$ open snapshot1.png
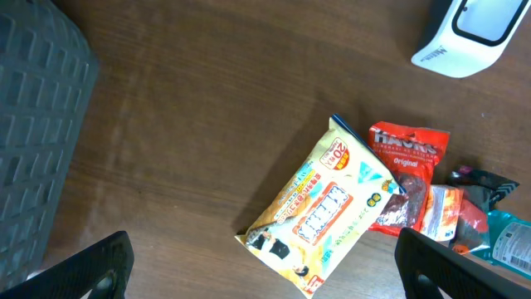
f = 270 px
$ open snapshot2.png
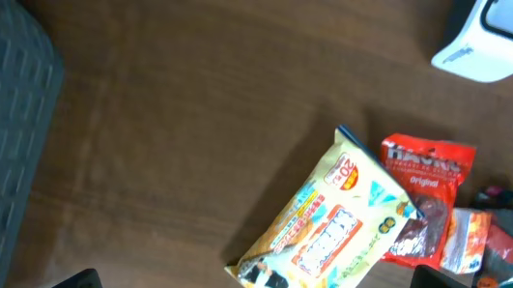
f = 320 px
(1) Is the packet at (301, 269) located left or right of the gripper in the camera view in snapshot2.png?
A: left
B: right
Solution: B
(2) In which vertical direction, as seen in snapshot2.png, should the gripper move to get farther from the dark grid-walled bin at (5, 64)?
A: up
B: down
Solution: B
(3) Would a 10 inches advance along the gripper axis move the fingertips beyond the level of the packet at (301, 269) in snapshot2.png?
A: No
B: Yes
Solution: B
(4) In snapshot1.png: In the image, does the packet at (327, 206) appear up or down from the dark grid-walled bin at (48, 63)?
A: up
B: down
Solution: B
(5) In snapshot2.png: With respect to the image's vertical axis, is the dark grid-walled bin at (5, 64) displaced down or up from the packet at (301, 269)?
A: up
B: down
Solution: A
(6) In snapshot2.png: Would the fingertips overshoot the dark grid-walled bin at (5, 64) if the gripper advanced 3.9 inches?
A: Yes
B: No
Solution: B
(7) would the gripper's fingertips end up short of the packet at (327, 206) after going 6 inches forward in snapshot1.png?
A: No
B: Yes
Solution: B
